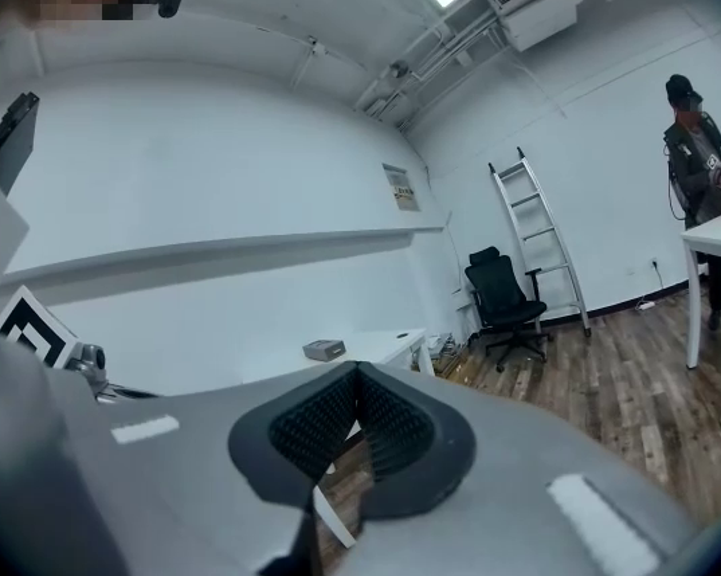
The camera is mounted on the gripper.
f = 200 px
[request] For this photo, is point (469, 279) or point (369, 290) closer to the camera? Answer in a sentence.
[reply] Looking at point (469, 279) and point (369, 290), the camera sits closer to point (369, 290).
[request] Give me the range from the camera to point (500, 212). Tell me briefly.
[reply] In camera coordinates, point (500, 212) has a depth of 192.7 centimeters.
[request] What's the distance to point (289, 215) from the camera position? Answer in a sentence.
[reply] In this image, the depth of point (289, 215) is roughly 118.7 centimeters.
[request] What's the distance to point (191, 373) from the camera position? Answer in a sentence.
[reply] The estimated depth of point (191, 373) from the camera is 84.2 centimeters.
[request] Roughly how far is point (369, 290) from point (289, 215) in the actual scene? Tell me briefly.
[reply] Point (369, 290) and point (289, 215) are 85.8 centimeters apart.
[request] What depth would a depth sensor at the camera report for point (419, 330)? Tell me briefly.
[reply] The camera depth at point (419, 330) is 105.3 centimeters.
[request] How far does the camera sit from point (253, 301)? Tell me briefly.
[reply] Point (253, 301) lies at roughly 111.9 centimeters from the camera.
